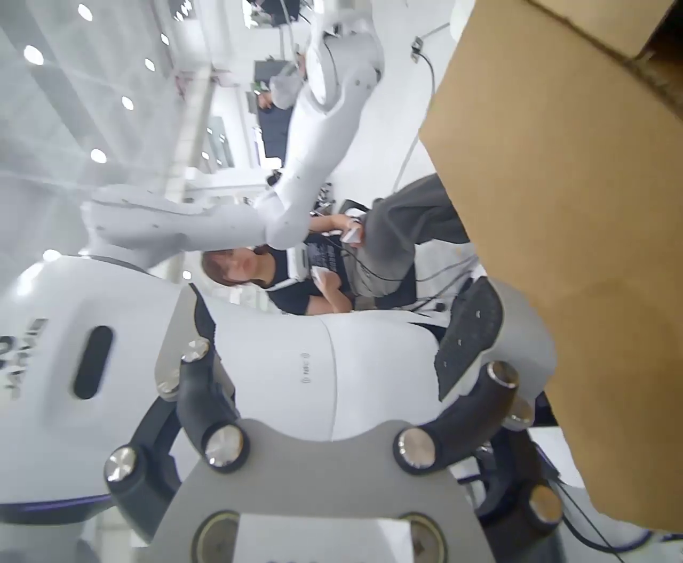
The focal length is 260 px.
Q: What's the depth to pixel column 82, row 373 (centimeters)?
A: About 23 centimeters.
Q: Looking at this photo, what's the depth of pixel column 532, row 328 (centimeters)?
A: Around 7 centimeters.
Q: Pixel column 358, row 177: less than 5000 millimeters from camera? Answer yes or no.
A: Yes
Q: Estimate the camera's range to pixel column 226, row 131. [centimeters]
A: I'd estimate 533 centimeters.
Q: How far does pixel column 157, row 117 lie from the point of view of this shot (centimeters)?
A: Looks like 486 centimeters.
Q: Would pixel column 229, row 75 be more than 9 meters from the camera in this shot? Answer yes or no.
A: No
